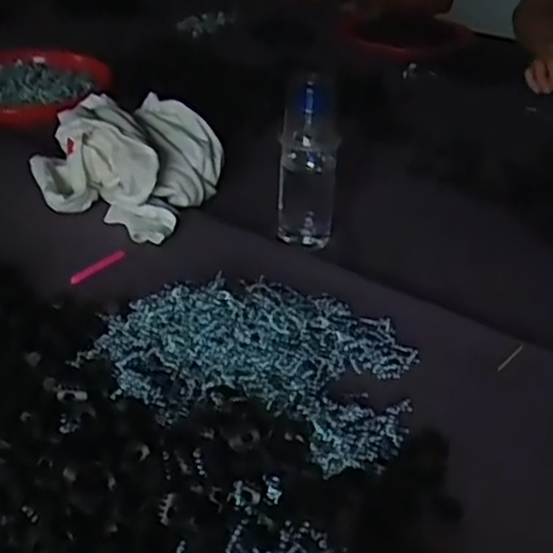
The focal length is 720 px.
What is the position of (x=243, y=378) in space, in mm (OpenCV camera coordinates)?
(-26, 81, 577)

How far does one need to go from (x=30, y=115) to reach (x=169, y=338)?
52.1 cm

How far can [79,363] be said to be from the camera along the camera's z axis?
577 mm

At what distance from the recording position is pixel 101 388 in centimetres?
53.7

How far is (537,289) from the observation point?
80.9cm

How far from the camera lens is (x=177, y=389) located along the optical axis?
572 millimetres

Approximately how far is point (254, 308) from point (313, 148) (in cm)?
18.9

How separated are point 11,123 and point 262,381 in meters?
0.586

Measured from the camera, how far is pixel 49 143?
87.4 centimetres

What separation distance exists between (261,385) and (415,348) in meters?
0.148

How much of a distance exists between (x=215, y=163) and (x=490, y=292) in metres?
0.350

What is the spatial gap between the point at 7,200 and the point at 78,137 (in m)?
0.106

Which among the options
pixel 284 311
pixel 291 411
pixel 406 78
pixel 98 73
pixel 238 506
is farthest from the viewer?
pixel 406 78

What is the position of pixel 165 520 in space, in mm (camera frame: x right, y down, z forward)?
(-69, 152, 456)

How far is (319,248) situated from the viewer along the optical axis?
2.659 feet

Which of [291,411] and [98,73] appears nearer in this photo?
[291,411]

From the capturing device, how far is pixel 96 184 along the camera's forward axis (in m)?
0.816

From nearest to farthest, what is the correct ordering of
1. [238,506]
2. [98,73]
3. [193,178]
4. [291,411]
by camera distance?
[238,506] < [291,411] < [193,178] < [98,73]

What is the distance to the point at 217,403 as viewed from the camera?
550 mm

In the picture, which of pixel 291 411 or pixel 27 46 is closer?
pixel 291 411

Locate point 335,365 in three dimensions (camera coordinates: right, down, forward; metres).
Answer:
(0.049, 0.075, 0.609)

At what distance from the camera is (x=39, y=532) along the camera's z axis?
1.376ft

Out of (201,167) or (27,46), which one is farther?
(27,46)
